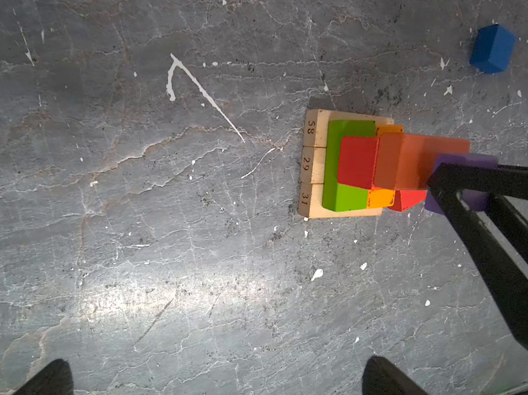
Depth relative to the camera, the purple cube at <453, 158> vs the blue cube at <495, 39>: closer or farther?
closer

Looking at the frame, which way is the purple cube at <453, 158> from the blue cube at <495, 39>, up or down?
down

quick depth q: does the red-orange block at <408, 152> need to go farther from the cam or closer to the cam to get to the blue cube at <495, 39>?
farther

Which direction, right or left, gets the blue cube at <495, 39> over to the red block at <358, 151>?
left

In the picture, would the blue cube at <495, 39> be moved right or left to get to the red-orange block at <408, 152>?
left

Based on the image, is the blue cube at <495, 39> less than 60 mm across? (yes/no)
yes

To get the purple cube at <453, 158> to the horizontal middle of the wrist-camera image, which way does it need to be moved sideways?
left

